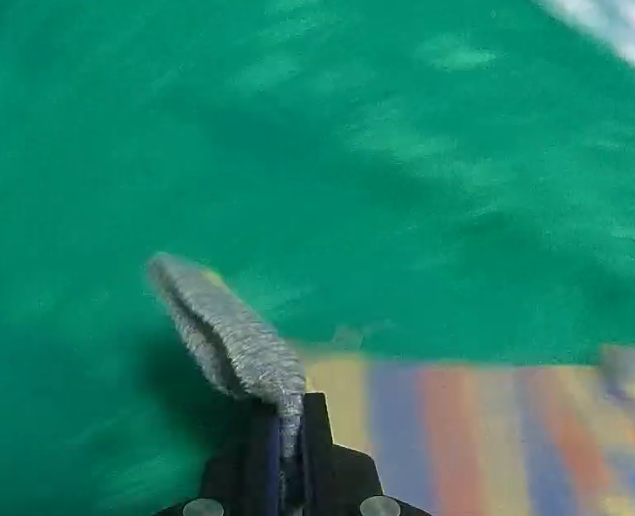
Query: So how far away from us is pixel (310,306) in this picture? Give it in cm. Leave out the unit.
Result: 20.6
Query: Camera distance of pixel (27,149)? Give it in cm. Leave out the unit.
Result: 19.1
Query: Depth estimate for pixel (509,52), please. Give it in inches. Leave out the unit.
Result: 17.5
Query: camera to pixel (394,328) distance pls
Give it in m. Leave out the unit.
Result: 0.216
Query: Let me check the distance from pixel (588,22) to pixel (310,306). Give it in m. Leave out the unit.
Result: 0.866
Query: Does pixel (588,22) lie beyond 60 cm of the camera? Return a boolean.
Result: True
